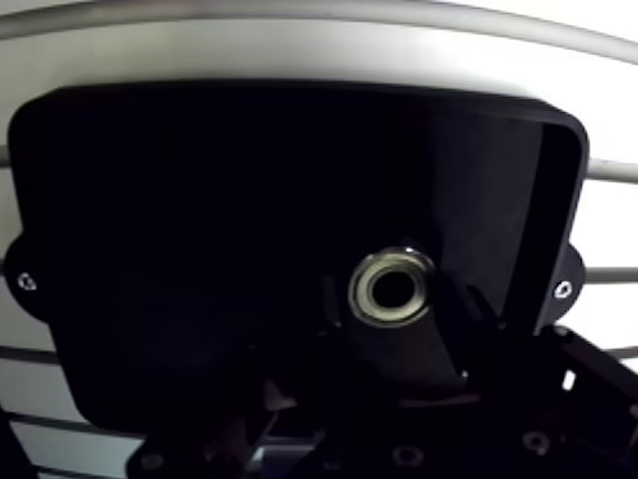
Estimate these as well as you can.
- depth from camera for the black tray @ (175,217)
- Around 6.3 inches
- Based on this photo, what's the distance between the black tray @ (175,217) and the spot at pixel (594,349)?
- Around 5.4 inches
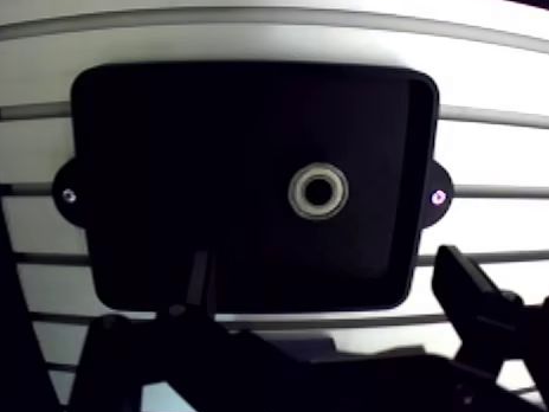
- depth from camera for the spot at pixel (502,211)
- Around 11.2 inches
- Based on this photo, what's the distance between the black tray @ (163,159) and the spot at pixel (502,211)?
- Around 8.8 inches
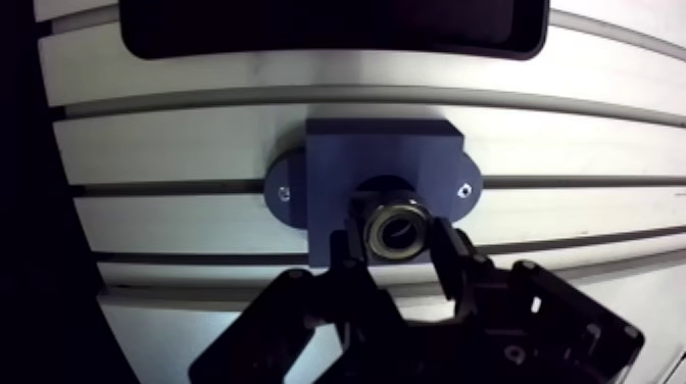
- depth from camera for the spot at pixel (501,286)
- Around 4.4 inches
- Based on this photo, what's the distance between the small screw @ (466,189) and the spot at pixel (185,141)?
- Around 6.1 inches
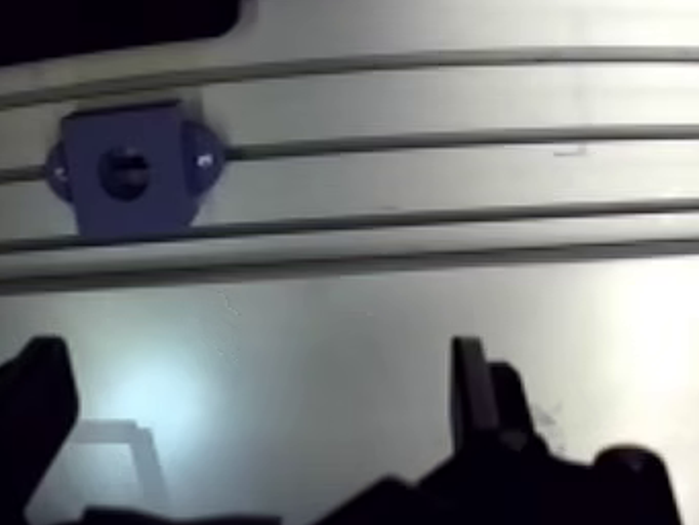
- depth from camera for the spot at pixel (310,175)
- Around 19.1 inches
- Based on this photo, what's the distance between the spot at pixel (310,175) and the spot at pixel (80,187)?
- Around 5.7 inches
